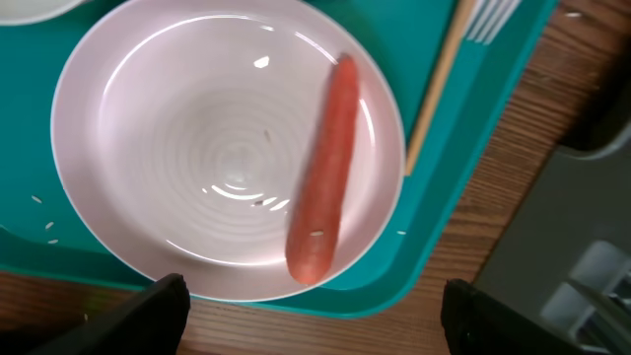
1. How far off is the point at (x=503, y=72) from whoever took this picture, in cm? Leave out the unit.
17.2
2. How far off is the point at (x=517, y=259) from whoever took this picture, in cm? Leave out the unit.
22.0
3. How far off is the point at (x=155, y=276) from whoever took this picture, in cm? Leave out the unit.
20.0
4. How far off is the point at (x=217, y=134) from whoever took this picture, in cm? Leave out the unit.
18.5
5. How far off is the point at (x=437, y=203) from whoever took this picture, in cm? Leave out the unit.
20.7
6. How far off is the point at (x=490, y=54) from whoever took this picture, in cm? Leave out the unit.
17.4
